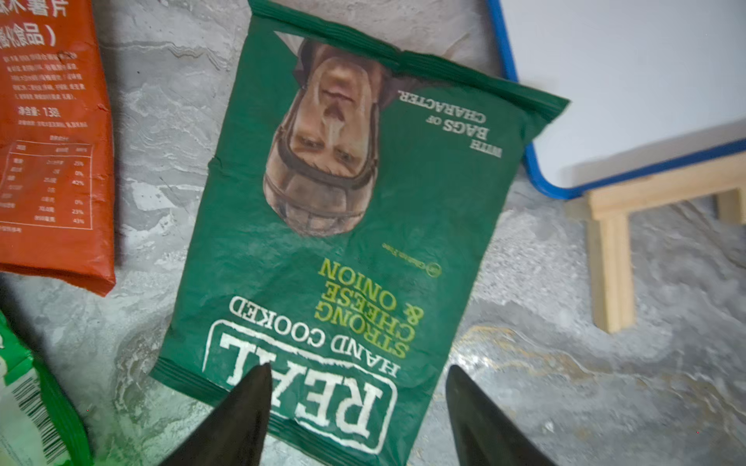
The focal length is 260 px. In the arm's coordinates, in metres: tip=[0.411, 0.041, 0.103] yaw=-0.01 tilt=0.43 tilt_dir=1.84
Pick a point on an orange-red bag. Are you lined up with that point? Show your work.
Orange-red bag: pixel (55, 113)
Spot straight below the gripper: (375, 303)
Gap right in the image ≈ -0.226 m
Gap up in the image ≈ 0.121 m
Image right, in the arm's axes = (cos(yaw), sin(yaw)) = (cos(-0.01), sin(-0.01)) = (1.000, -0.010)
Image up, in the arm's axes = (-sin(yaw), cos(yaw)) = (0.010, 1.000)
Move = gap right × image right + gap up × image up = -0.226 × (1.000, -0.010) + 0.121 × (0.010, 1.000) = (-0.225, 0.123) m
New position = tip + move = (0.411, 0.041) + (-0.225, 0.123) = (0.186, 0.164) m
Length of the move = √((-0.225)² + 0.123²) = 0.256 m
Lined up (within 0.02 m)? 0.256 ≥ 0.02, so no
